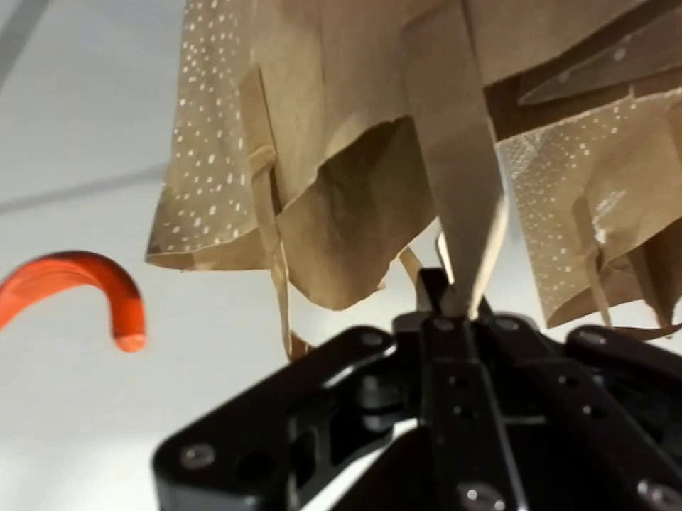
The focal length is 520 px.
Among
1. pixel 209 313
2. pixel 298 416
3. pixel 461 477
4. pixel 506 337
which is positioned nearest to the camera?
pixel 461 477

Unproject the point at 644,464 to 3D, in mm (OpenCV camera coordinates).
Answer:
(44, 30, 73)

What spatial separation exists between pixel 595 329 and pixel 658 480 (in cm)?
5.7

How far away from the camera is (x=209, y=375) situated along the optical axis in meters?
0.56

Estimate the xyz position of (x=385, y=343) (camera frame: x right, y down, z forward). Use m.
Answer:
(0.010, 0.020, 0.120)

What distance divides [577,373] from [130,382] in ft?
1.71

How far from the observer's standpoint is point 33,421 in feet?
1.63

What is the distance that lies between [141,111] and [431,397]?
27.29 inches

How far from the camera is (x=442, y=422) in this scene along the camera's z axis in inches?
3.40

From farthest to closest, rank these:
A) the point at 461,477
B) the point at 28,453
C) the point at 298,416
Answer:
the point at 28,453 → the point at 298,416 → the point at 461,477

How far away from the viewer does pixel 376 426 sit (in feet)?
0.41

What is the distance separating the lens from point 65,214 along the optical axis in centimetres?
59.9

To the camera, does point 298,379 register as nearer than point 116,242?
Yes

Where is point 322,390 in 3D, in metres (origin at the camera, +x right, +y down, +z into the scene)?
(-0.004, 0.027, 0.102)

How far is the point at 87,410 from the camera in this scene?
515 mm

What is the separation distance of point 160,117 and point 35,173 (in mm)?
166

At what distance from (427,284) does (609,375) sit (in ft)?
0.19

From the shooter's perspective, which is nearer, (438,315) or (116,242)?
(438,315)

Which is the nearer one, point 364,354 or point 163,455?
point 163,455

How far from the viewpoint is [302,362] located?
4.45 inches

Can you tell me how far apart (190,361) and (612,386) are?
0.51m

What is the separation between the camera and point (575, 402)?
9.1cm

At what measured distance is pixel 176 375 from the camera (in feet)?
1.81
